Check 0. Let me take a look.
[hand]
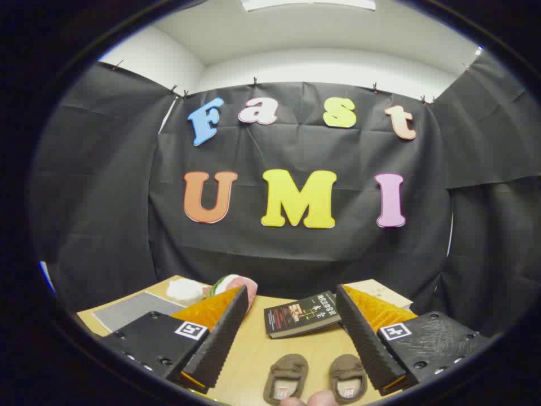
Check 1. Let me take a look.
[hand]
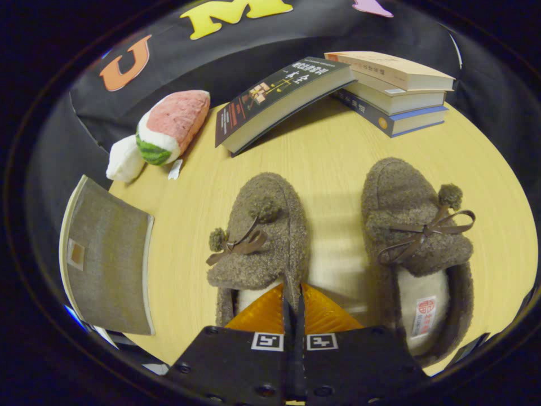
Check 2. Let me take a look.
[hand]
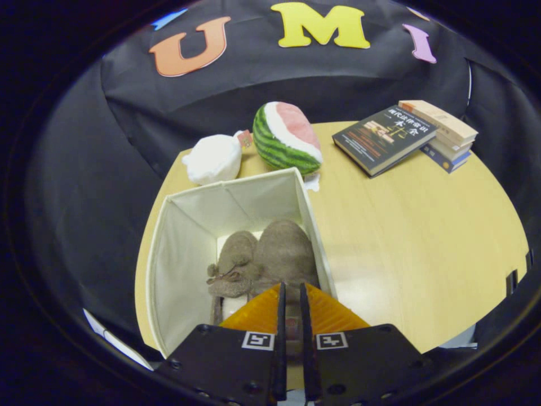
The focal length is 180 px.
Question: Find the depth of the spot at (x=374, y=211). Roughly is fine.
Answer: Around 328 millimeters

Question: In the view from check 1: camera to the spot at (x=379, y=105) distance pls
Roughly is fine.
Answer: Around 202 millimeters

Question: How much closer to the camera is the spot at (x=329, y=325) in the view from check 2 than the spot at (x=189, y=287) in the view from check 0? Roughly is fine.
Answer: 499 millimeters

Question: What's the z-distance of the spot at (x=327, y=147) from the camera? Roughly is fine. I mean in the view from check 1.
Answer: Around 251 millimeters

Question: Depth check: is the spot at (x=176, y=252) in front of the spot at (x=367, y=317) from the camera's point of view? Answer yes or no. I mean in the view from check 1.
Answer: No

